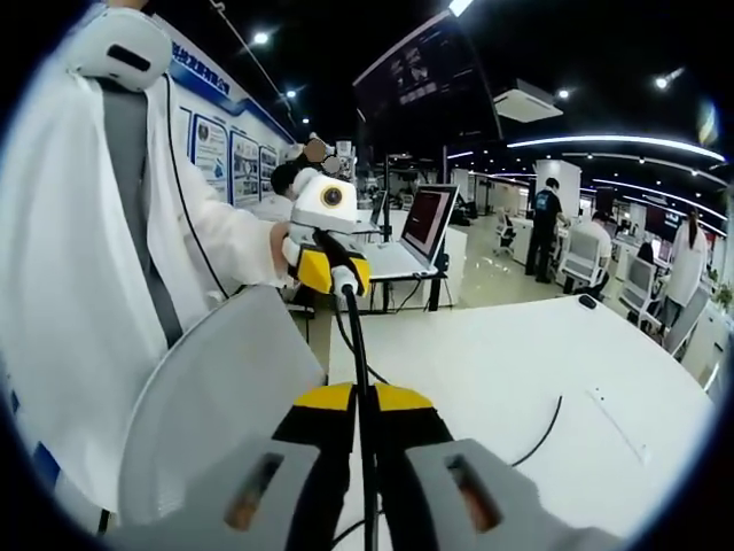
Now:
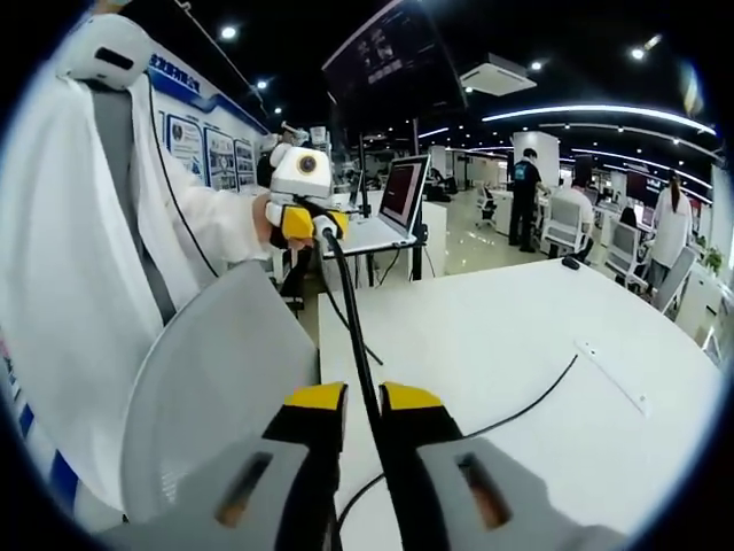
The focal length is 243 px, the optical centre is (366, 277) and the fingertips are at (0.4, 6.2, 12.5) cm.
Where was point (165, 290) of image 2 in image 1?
[171, 308]
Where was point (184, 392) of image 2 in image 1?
[187, 415]
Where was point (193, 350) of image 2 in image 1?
[199, 374]
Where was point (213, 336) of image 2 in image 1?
[221, 361]
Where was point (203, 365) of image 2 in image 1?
[208, 390]
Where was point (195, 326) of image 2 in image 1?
[204, 350]
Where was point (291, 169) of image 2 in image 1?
[315, 200]
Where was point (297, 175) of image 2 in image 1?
[320, 207]
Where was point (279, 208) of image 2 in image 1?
[296, 248]
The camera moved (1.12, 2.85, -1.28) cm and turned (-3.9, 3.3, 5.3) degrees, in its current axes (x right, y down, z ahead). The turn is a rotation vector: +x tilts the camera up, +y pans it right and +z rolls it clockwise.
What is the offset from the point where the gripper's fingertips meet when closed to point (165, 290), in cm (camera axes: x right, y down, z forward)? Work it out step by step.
In image 1: (171, 308)
Lens distortion: too large to triangulate
Depth by eye ≈ 21.8 cm
Right of the camera ≈ -24.4 cm
Down from the camera ≈ 1.7 cm
From the fingertips = (right, down, depth) - fingertips = (-24.4, 1.7, 21.8) - (0.4, 6.2, 12.5) = (-24.8, -4.5, 9.3) cm
Between the fingers? no
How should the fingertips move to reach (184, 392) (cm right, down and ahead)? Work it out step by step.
In image 1: (187, 415)
Lens distortion: too large to triangulate
Depth by eye ≈ 17.6 cm
Right of the camera ≈ -18.9 cm
Down from the camera ≈ 11.9 cm
From the fingertips = (right, down, depth) - fingertips = (-18.9, 11.9, 17.6) - (0.4, 6.2, 12.5) = (-19.3, 5.7, 5.1) cm
Between the fingers? no
